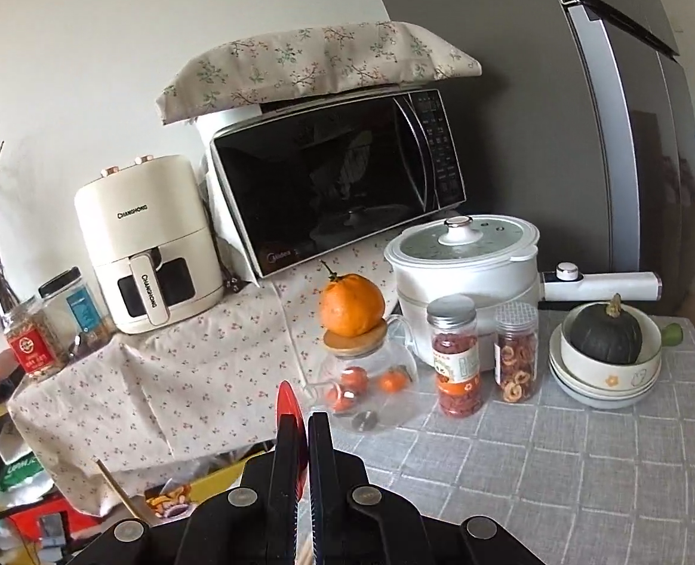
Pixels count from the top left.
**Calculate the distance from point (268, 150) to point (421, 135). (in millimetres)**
288 mm

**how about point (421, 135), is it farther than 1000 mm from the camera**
No

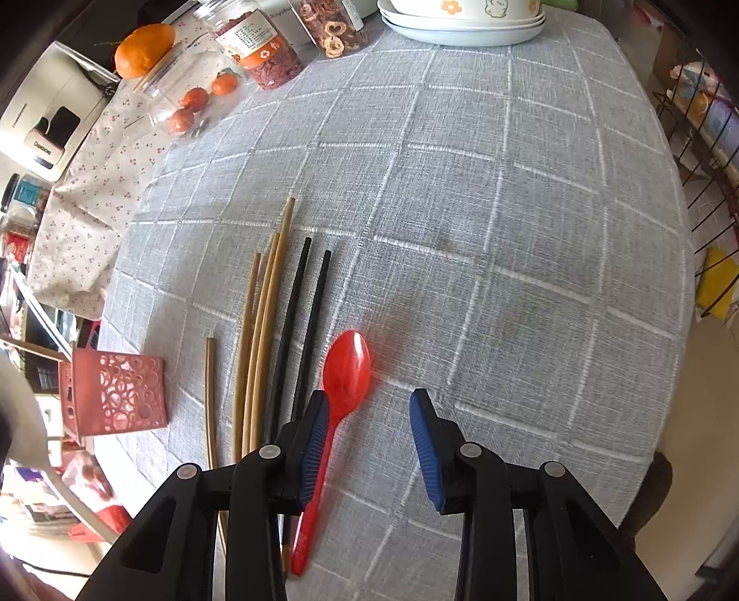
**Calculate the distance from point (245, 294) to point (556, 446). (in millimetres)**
213 mm

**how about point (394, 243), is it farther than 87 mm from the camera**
Yes

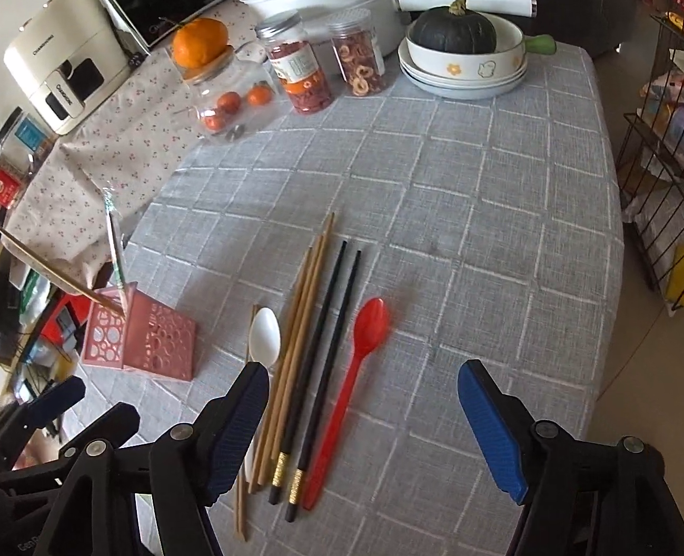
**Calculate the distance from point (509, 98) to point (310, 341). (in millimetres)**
369 mm

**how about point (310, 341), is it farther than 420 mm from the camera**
No

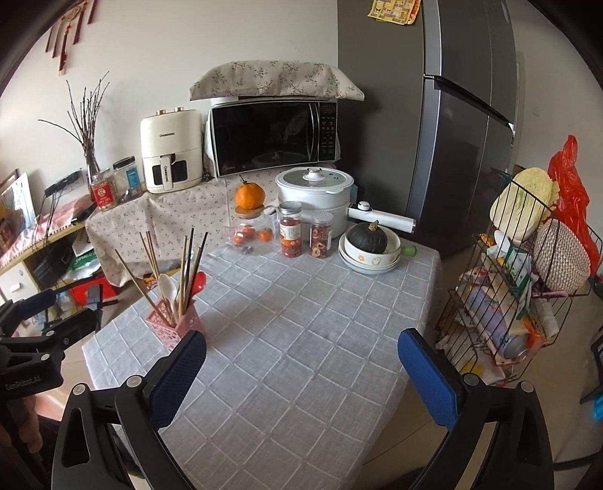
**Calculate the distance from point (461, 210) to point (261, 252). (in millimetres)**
896 mm

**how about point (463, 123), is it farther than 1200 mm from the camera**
No

